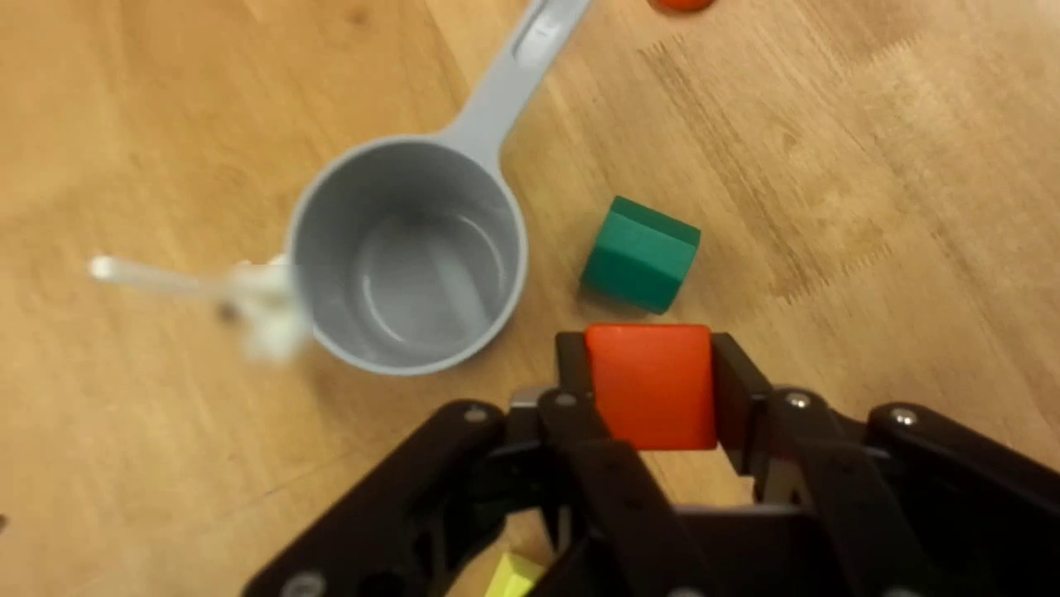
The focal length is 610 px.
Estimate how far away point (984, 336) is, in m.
0.266
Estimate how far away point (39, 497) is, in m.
0.262
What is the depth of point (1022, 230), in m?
0.272
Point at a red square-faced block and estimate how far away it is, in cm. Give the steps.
Location: (649, 359)
Endpoints: (647, 325), (654, 450)
Size in the image = √((654 - 647)² + (450 - 325)²) = 125 px
Real size ≈ 3.2 cm
Depth = focal length · real size / size in the image = 610 · 3.2 / 125 = 15.6 cm
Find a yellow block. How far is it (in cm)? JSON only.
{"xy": [527, 573], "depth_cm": 23.9}
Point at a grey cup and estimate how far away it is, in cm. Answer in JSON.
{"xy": [407, 237], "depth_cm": 27.1}
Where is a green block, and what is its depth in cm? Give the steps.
Location: (642, 255)
Endpoints: (596, 238), (685, 275)
Size in the image = √((685 - 596)² + (275 - 238)²) = 96 px
Real size ≈ 3.7 cm
Depth = focal length · real size / size in the image = 610 · 3.7 / 96 = 23.5 cm
